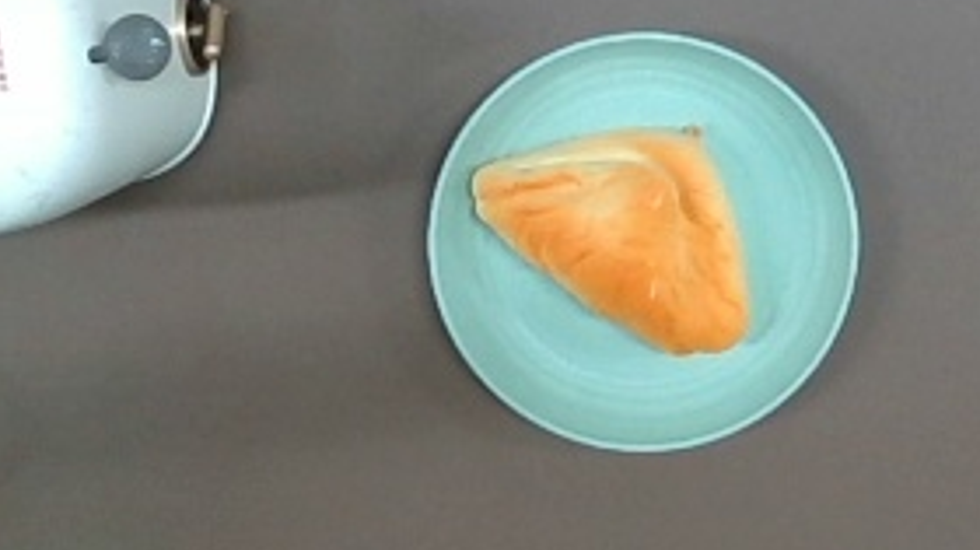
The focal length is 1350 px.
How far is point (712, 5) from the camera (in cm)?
63.4
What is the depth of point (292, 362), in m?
0.660
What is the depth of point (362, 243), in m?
0.651
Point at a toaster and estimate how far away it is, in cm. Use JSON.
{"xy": [36, 75], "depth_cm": 47.7}
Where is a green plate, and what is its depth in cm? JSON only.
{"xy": [558, 362], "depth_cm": 64.8}
